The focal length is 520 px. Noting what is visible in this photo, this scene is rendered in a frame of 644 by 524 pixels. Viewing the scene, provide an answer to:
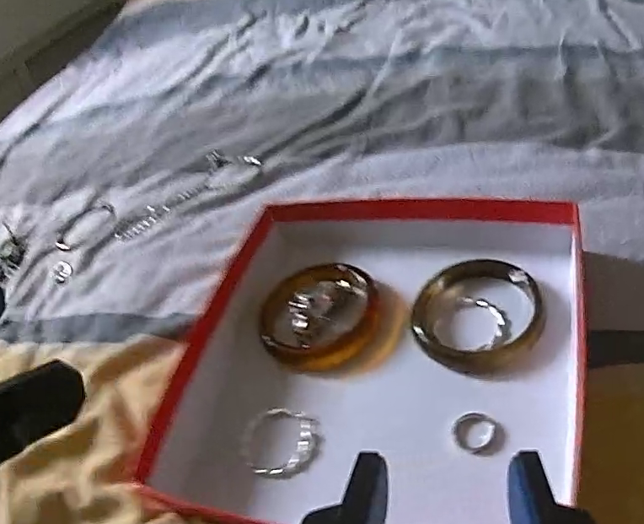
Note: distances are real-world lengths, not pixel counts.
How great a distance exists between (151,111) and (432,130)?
0.428 meters

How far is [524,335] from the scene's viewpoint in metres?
0.251

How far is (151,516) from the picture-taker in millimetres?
241

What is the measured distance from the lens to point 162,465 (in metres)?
0.249

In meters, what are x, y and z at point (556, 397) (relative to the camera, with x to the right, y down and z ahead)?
(0.115, 0.066, 0.230)

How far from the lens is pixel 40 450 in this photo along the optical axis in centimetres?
28.1

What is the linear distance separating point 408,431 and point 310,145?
30.5 cm

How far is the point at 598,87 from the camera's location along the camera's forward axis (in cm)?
44.4

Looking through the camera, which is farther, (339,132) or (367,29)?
(367,29)

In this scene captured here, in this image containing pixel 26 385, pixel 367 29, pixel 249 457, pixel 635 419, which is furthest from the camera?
pixel 367 29

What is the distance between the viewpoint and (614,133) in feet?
1.224

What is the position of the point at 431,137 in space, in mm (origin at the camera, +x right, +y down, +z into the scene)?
(90, -109, 433)

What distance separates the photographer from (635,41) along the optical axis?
53.3cm

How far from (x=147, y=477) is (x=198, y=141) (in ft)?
1.292

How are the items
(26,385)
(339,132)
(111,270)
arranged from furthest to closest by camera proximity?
(339,132)
(111,270)
(26,385)

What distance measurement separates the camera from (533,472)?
3.84 inches

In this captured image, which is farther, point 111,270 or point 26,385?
point 111,270

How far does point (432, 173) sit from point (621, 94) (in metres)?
0.223

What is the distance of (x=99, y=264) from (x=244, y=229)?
141 millimetres

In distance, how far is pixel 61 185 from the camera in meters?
0.598

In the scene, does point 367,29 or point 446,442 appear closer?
point 446,442

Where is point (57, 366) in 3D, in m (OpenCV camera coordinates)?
(-0.074, 0.025, 0.127)

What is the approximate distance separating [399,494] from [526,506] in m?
0.148
